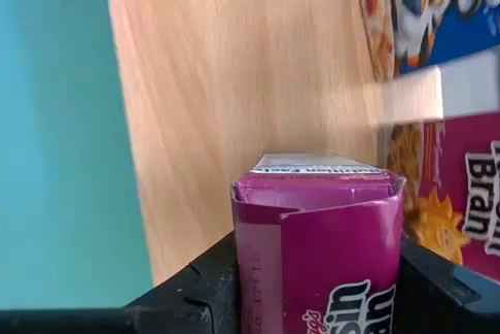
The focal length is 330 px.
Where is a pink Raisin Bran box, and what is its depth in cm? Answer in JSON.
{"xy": [317, 204], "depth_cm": 7.3}
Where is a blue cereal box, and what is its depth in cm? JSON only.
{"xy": [425, 32], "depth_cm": 16.6}
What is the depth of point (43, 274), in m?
0.205
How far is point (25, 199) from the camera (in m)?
0.200
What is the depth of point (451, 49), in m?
0.155
